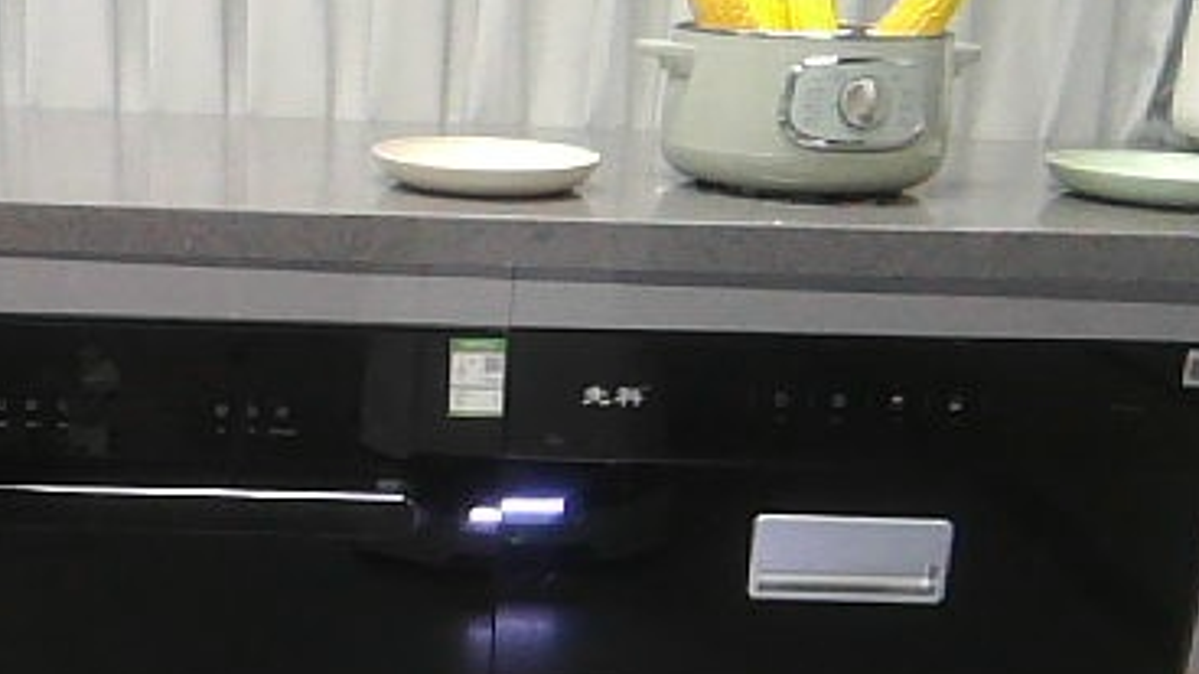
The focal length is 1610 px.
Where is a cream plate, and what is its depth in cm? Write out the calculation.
Pixel: (457, 167)
Opposite edges: (386, 167), (594, 167)
Size in the image = 594 - 386 = 208 px
Actual size ≈ 17.0 cm
Depth = focal length × actual size / size in the image = 1610 × 17.0 / 208 = 131.6 cm
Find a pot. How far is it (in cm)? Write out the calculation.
Pixel: (770, 112)
Opposite edges: (663, 106), (947, 117)
Size in the image = √((947 - 663)² + (117 - 106)²) = 284 px
Actual size ≈ 23.1 cm
Depth = focal length × actual size / size in the image = 1610 × 23.1 / 284 = 131.0 cm
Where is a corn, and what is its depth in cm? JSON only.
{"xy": [930, 4], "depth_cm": 134.7}
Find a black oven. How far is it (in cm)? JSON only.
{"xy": [812, 617], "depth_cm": 134.7}
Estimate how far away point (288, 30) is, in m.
1.802
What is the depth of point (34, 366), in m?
1.259
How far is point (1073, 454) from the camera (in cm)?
130.7
